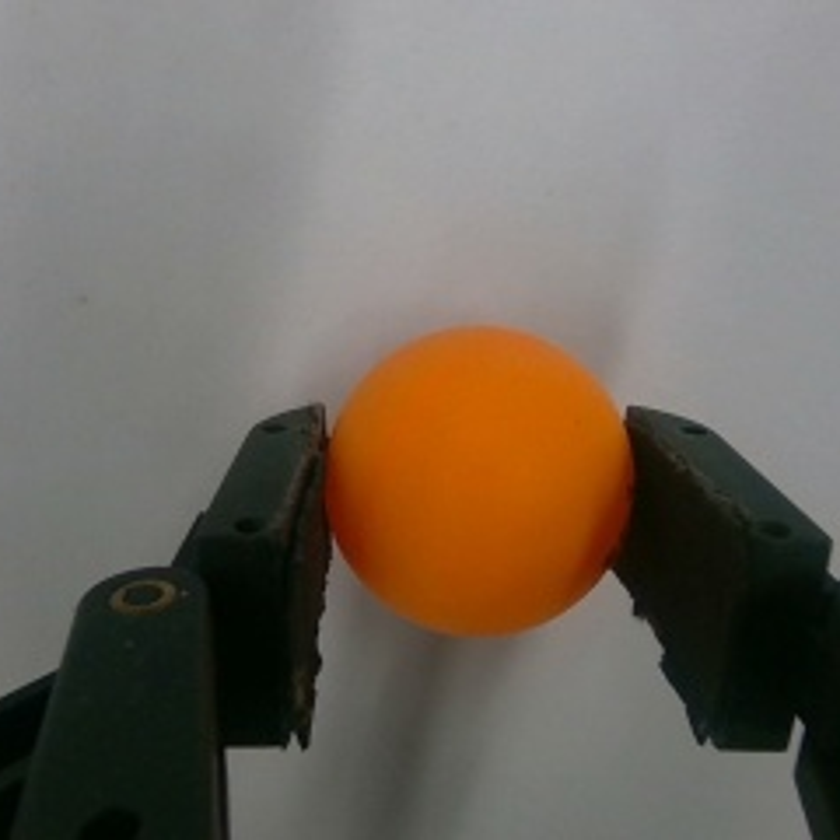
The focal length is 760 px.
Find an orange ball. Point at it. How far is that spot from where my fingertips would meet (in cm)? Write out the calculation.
Where the fingertips would meet: pixel (474, 471), depth: about 11.4 cm
Orange ball: pixel (477, 453), depth: about 7.6 cm
Forward = object depth - fingertip depth = 7.6 - 11.4 = -3.8 cm
Right of the fingertips: about -0.3 cm
Down from the fingertips: about -0.4 cm
Distance = sqrt(forward^2 + right^2 + down^2) = sqrt((-3.8)^2 + (-0.3)^2 + (-0.4)^2) = 3.8 cm
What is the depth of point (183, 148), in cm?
11.7
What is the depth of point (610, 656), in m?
0.132
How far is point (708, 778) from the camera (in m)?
0.136
